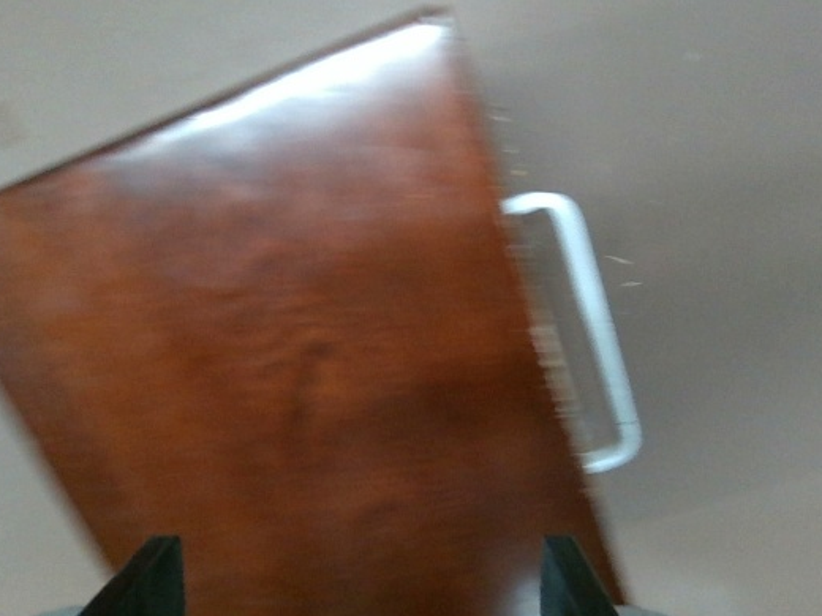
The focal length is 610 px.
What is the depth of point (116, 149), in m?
0.259
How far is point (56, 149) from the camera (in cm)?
46.5
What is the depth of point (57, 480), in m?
0.307
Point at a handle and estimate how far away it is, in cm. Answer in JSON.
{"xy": [568, 291], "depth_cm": 48.3}
